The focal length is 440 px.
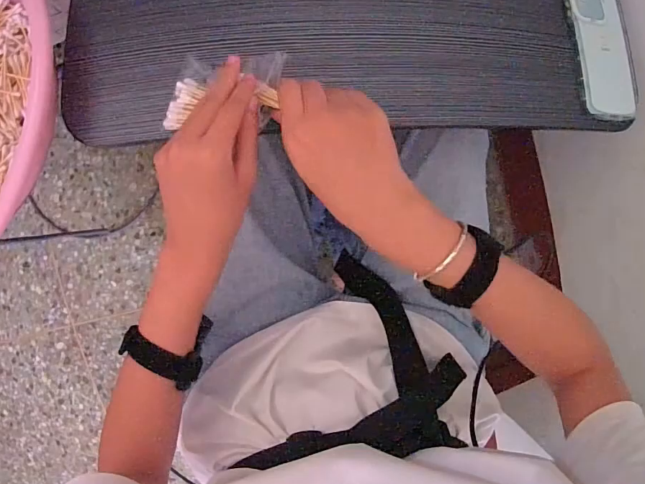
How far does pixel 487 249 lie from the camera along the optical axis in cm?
29.5

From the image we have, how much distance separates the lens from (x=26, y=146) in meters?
0.288

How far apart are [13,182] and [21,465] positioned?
95.5 cm

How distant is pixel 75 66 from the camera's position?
1.066 feet

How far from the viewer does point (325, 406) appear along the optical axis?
36.6cm

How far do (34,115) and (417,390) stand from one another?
39.8 centimetres

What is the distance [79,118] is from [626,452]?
489mm

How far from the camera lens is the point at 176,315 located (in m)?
0.309

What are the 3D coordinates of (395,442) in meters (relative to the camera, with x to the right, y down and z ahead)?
(0.060, 0.169, 0.339)

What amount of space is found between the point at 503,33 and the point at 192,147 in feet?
0.974

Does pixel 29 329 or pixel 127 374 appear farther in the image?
pixel 29 329

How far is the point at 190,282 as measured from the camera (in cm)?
30.6

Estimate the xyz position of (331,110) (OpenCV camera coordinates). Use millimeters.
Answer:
(6, -90, 294)

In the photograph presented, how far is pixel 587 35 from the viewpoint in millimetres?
352

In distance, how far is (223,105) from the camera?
0.291 m

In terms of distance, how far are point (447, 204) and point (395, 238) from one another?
0.587 ft

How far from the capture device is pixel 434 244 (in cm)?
28.8

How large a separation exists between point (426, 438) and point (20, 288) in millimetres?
873

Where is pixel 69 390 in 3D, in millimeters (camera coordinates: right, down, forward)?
(-556, 335, 817)
